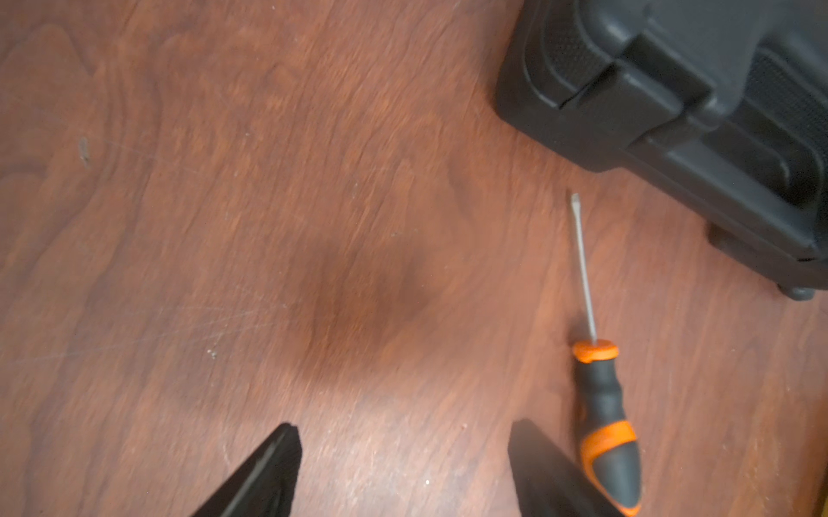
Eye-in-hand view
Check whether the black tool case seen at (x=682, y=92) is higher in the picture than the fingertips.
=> Yes.
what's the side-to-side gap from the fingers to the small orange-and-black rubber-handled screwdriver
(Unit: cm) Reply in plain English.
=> Maybe 9.9 centimetres right.
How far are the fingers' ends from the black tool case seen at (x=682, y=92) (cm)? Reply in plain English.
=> Around 14.3 centimetres, I'd say.
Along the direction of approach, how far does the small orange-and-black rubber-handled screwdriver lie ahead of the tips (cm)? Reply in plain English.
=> Something like 2.4 centimetres.
